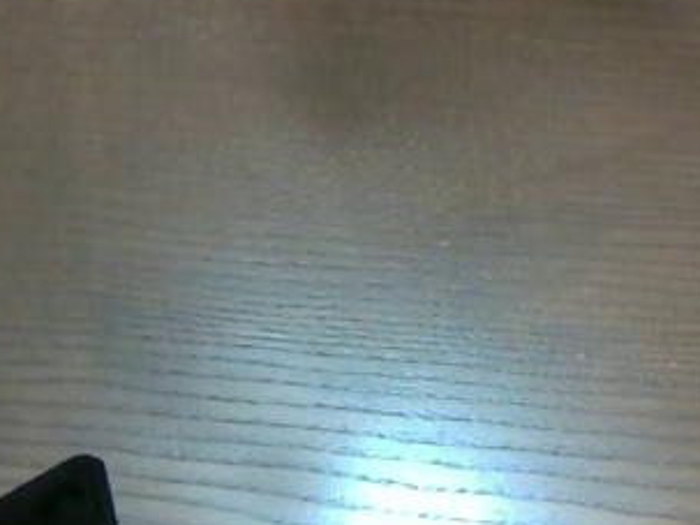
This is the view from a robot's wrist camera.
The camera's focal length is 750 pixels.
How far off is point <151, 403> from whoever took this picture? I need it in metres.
About 0.255 metres.
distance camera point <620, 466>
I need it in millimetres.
About 248 millimetres.
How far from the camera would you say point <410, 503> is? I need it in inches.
About 10.0 inches.
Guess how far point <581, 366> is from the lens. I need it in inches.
About 9.6 inches.
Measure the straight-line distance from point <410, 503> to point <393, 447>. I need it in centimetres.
About 2.0 centimetres.
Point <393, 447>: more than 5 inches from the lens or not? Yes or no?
Yes.
